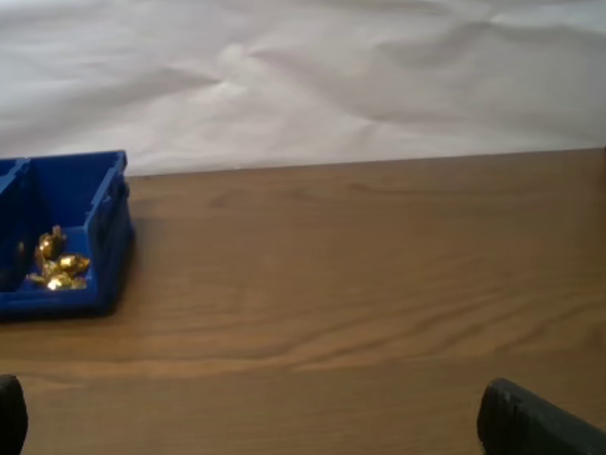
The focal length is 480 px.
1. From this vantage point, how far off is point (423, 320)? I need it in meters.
0.374
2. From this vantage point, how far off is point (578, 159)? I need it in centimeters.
65.8
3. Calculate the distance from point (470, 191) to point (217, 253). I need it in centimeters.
30.5
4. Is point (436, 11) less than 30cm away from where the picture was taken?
No
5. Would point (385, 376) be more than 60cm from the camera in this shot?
No
